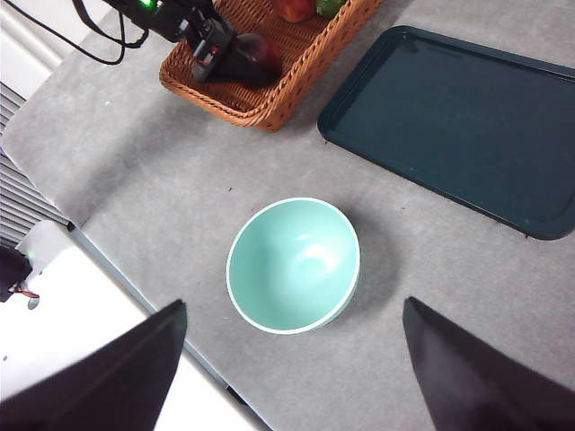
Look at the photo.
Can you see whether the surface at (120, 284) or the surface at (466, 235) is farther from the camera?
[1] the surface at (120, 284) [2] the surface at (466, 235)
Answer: 1
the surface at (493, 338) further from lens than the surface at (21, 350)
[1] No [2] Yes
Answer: 1
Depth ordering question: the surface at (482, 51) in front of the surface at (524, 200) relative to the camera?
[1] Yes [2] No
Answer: 2
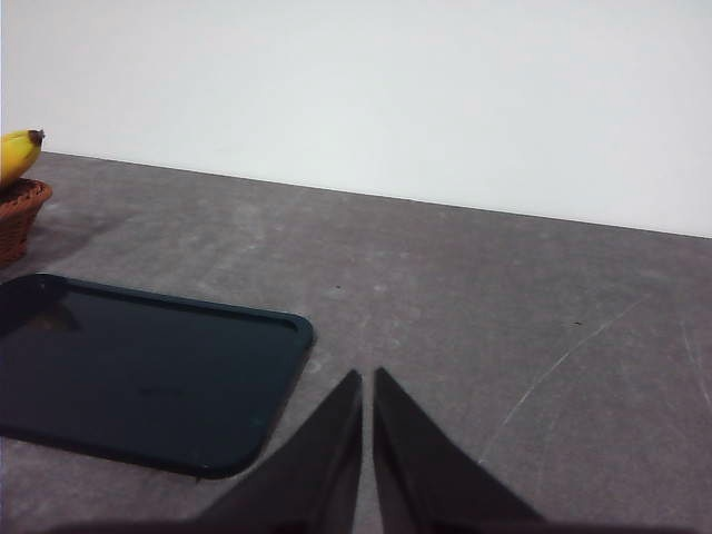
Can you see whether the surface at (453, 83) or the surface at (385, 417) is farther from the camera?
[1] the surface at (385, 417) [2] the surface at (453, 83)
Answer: 2
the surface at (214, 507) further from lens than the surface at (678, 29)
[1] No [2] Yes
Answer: 1
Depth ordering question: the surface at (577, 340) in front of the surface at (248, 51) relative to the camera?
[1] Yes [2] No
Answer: 1
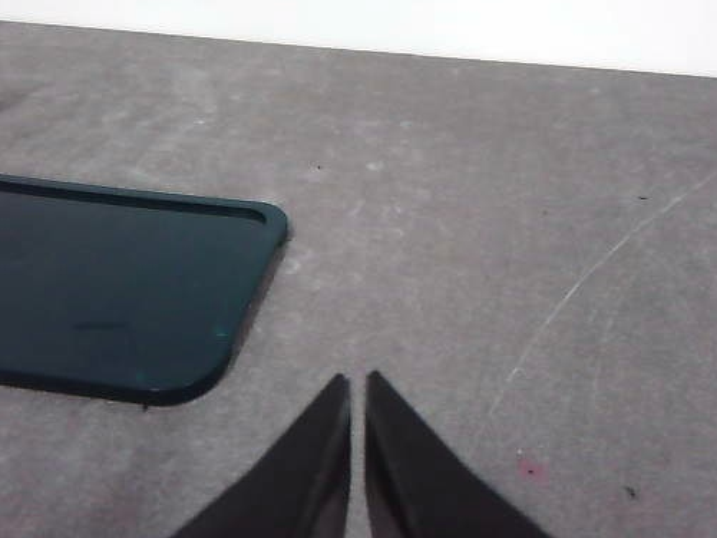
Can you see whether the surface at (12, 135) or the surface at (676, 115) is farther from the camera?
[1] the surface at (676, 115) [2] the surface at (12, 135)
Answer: 1
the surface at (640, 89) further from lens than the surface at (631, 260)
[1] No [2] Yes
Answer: 2
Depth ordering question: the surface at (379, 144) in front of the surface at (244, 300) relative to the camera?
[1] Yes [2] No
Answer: 2
